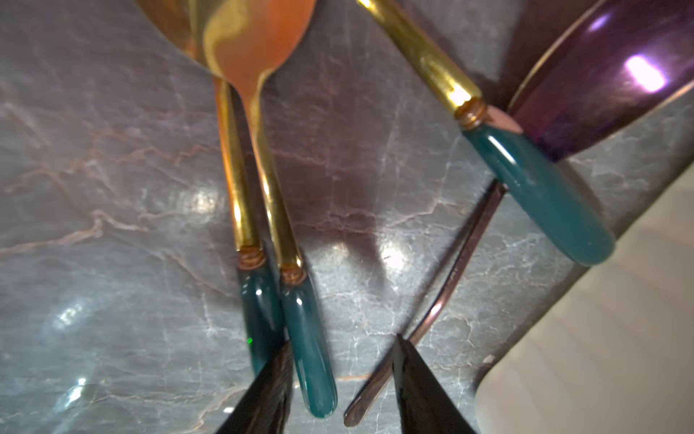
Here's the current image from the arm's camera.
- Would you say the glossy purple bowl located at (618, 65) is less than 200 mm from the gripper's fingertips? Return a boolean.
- true
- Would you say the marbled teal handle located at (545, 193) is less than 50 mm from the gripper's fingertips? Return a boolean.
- false
